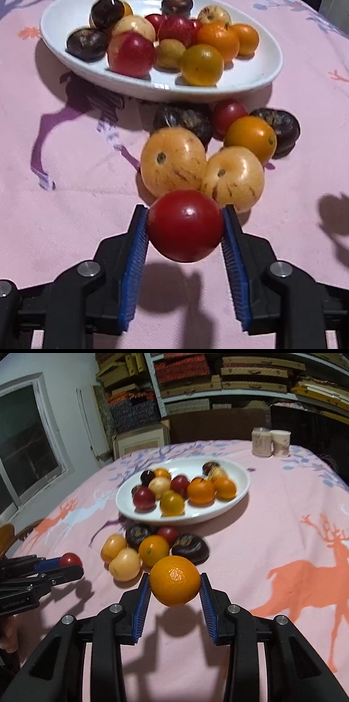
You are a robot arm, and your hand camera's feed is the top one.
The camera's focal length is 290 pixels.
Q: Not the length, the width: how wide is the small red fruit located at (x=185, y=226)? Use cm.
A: 2.9 cm wide.
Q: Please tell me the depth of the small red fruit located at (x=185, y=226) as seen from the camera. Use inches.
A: It's about 4.0 in away.
